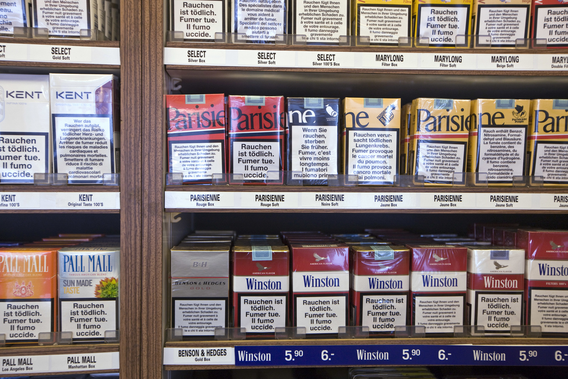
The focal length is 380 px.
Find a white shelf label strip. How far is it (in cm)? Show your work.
Position in the image: (365, 58)
Edge pixels: (164, 56), (567, 64)
Size in pixels = sqrt((567 - 164)**2 + (64 - 56)**2) = 403 px
True size ~ 38.7 cm
Distance from the camera = focal length * true size / size in pixels = 380 * 38.7 / 403 = 36.5 cm
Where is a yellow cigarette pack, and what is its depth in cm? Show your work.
Position in the image: (371, 139)
Edge pixels: (368, 98), (373, 185)
Size in pixels = sqrt((373 - 368)**2 + (185 - 98)**2) = 87 px
True size ~ 8.5 cm
Distance from the camera = focal length * true size / size in pixels = 380 * 8.5 / 87 = 37.1 cm
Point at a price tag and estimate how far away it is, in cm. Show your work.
Position in the image: (199, 356)
Edge pixels: (164, 356), (234, 356)
Size in pixels = 234 - 164 = 70 px
True size ~ 6.6 cm
Distance from the camera = focal length * true size / size in pixels = 380 * 6.6 / 70 = 35.8 cm
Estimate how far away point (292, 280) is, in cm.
37.5
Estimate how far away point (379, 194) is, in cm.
37.1
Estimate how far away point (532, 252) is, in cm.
38.3
